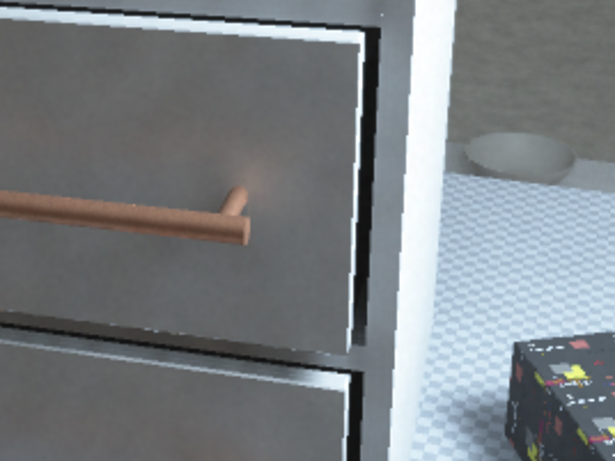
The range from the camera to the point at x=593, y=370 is 0.719 m.
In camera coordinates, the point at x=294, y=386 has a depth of 0.544 m.
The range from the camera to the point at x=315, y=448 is 0.556 m.
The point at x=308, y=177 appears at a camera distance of 0.499 m.
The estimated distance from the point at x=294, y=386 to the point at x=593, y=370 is 0.238 m.
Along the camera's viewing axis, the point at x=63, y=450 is 0.583 m out.
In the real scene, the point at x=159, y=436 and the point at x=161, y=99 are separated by 0.162 m, point to point.
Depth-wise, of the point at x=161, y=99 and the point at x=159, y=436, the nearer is the point at x=161, y=99.
